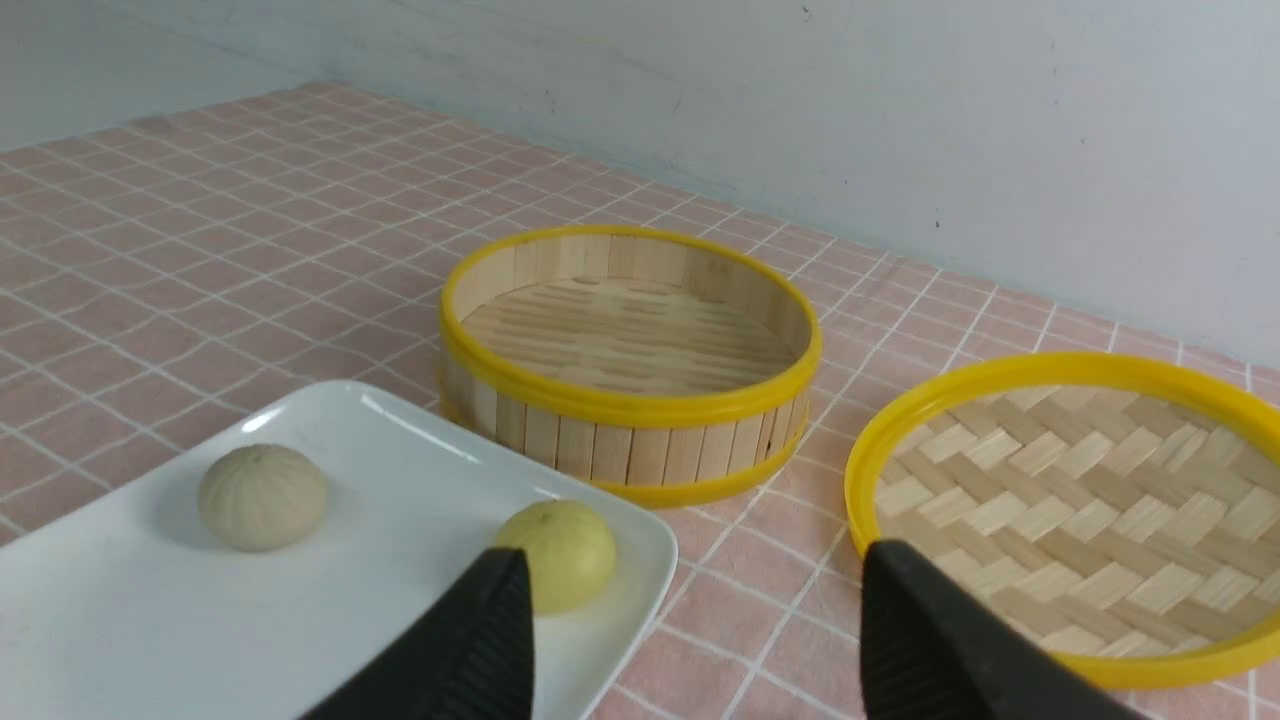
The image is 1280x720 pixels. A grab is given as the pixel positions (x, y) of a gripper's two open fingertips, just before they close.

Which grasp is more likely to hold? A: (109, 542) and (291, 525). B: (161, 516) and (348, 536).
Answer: B

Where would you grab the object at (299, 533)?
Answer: [[180, 526], [345, 503]]

